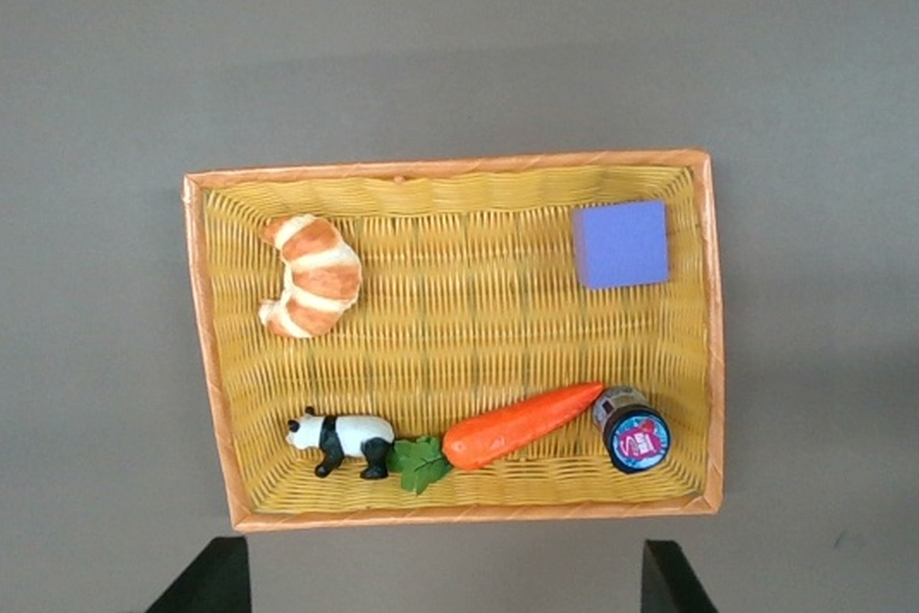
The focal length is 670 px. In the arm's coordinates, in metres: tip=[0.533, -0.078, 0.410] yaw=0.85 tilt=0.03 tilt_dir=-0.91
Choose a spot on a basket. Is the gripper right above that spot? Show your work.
Basket: at (472, 319)
Going straight down, the gripper lands at: (478, 346)
Gap right in the image ≈ -0.005 m
Gap up in the image ≈ 0.024 m
Image right, in the arm's axes = (cos(yaw), sin(yaw)) = (cos(0.85), sin(0.85)) = (0.660, 0.751)
Image up, in the arm's axes = (-sin(yaw), cos(yaw)) = (-0.751, 0.660)
Move = gap right × image right + gap up × image up = -0.005 × (0.660, 0.751) + 0.024 × (-0.751, 0.660) = (-0.021, 0.012) m
Goal = tip + move = (0.533, -0.078) + (-0.021, 0.012) = (0.512, -0.066) m
Distance to move = √((-0.021)² + 0.012²) = 0.024 m
Lined up (within 0.02 m)? 0.024 ≥ 0.02, so no
